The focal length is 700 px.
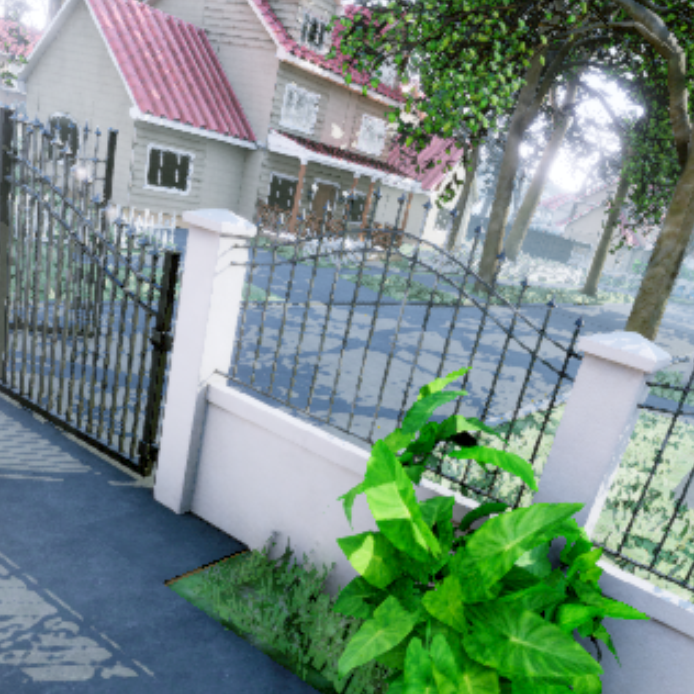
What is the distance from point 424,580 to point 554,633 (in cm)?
59

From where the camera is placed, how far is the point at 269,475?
568 centimetres

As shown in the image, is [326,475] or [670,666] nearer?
[670,666]

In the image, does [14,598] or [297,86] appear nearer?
[14,598]

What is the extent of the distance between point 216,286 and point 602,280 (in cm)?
6276

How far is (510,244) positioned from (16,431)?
4680 cm

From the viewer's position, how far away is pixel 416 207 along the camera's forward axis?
151 ft

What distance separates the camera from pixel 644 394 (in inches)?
162

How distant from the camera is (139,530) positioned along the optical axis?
18.8 feet

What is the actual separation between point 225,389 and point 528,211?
47.3m

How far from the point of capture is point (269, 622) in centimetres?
483

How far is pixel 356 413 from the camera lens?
10259mm

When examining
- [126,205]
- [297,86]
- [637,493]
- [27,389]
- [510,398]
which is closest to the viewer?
[27,389]

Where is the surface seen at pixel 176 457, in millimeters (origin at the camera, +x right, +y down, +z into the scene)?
(-1498, 999, 6117)

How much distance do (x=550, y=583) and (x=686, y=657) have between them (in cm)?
111

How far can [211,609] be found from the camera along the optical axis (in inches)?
195

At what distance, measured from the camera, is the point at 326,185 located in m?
30.7

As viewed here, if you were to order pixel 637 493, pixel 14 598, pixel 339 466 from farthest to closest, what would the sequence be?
pixel 637 493 > pixel 339 466 > pixel 14 598

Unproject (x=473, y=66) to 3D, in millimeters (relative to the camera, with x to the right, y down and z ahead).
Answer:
(1752, -3758, 10532)

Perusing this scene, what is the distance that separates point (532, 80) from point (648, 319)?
19.0 metres

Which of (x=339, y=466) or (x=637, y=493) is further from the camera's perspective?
(x=637, y=493)

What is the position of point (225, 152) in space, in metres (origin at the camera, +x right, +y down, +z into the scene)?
(-4.38, -6.73, 26.94)

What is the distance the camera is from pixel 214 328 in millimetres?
5875
